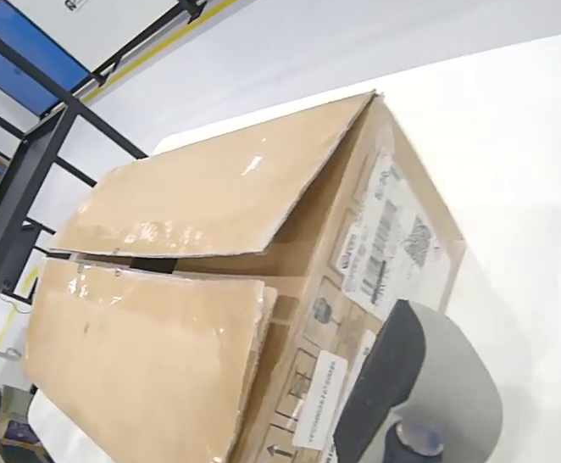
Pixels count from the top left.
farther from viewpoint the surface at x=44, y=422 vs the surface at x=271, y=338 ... the surface at x=44, y=422
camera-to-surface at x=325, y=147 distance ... 21.4 centimeters
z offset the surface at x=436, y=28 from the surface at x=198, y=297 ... 122.7 centimeters
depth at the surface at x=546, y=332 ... 27.7 centimeters
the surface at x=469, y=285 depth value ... 32.0 centimeters
